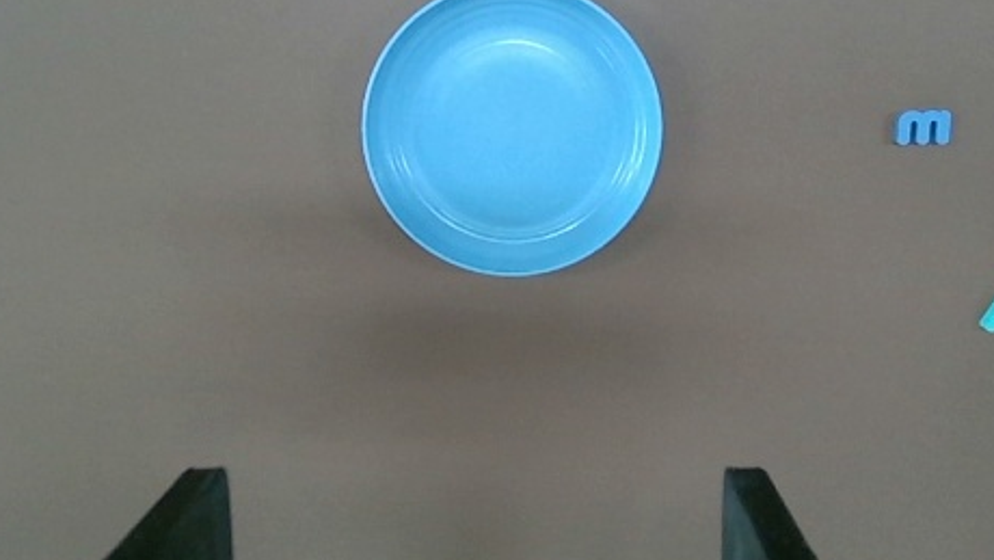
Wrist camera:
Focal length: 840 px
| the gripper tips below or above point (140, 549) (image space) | above |
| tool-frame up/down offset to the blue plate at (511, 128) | up: 5.4 centimetres |
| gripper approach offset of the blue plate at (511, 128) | 40.8 centimetres |
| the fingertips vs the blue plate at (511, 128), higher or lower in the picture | lower |
